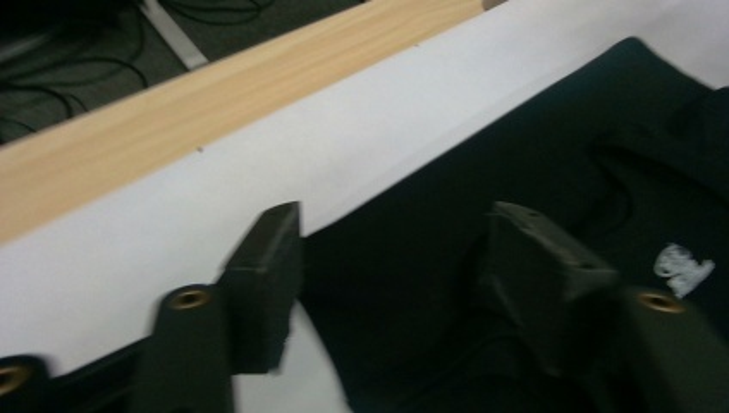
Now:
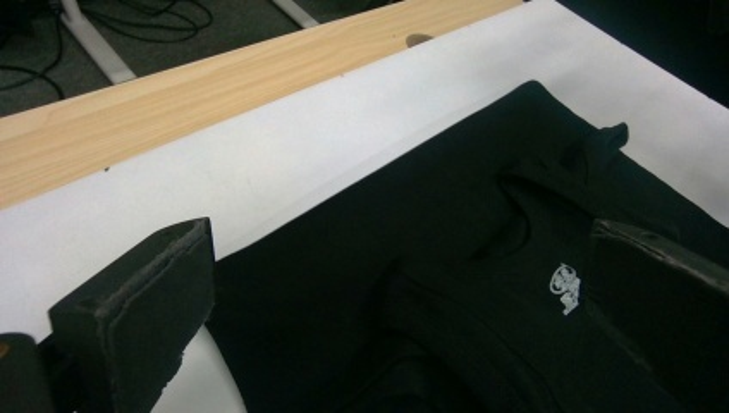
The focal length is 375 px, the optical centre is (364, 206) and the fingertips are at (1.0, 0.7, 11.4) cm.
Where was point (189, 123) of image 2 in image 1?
[269, 102]
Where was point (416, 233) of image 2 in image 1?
[503, 209]
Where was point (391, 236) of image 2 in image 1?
[476, 213]
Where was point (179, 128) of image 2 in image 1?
[260, 108]
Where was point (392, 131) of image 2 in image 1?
[472, 102]
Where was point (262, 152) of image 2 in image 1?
[341, 128]
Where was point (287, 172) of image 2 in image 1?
[367, 148]
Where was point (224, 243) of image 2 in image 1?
[310, 220]
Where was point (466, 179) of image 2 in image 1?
[556, 152]
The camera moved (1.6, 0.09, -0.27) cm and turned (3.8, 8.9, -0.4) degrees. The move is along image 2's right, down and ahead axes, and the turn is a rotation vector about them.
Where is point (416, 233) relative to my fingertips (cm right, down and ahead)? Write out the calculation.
In image 1: (503, 209)
Lens distortion: small
With the camera's turn undone = (503, 209) rotated by (-3.8, -8.9, 0.4) degrees = (440, 234)
Parallax in x = 440 - 416 = 24 px
Pixels from centre = 440 - 364 = 76 px
Depth = (focal length * move right - pixels from centre * move ahead) / parallax = (375 * 1.6 - 76 * (-0.27)) / 24 = (600 - (-20.52)) / 24 = 620.52 / 24 = 25.9 cm
Right of the camera = (x - centre x) * depth / focal length = (416 - 364) * 25.9 / 375 = 3.6 cm
Down from the camera = (y - centre y) * depth / focal length = (233 - 206) * 25.9 / 375 = 1.9 cm
Offset = (right, down, depth) - fingertips = (3.6, 1.9, 25.9) - (1.0, 0.7, 11.4) = (2.6, 1.2, 14.5) cm
Between the fingers? no
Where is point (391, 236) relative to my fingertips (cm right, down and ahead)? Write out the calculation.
In image 1: (476, 213)
Lens distortion: small
With the camera's turn undone = (476, 213) rotated by (-3.8, -8.9, 0.4) degrees = (415, 238)
Parallax in x = 415 - 391 = 24 px
Pixels from centre = 415 - 364 = 51 px
Depth = (focal length * move right - pixels from centre * move ahead) / parallax = (375 * 1.6 - 51 * (-0.27)) / 24 = (600 - (-13.77)) / 24 = 613.77 / 24 = 25.6 cm
Right of the camera = (x - centre x) * depth / focal length = (391 - 364) * 25.6 / 375 = 1.8 cm
Down from the camera = (y - centre y) * depth / focal length = (236 - 206) * 25.6 / 375 = 2.0 cm
Offset = (right, down, depth) - fingertips = (1.8, 2.0, 25.6) - (1.0, 0.7, 11.4) = (0.8, 1.3, 14.2) cm
Between the fingers? no
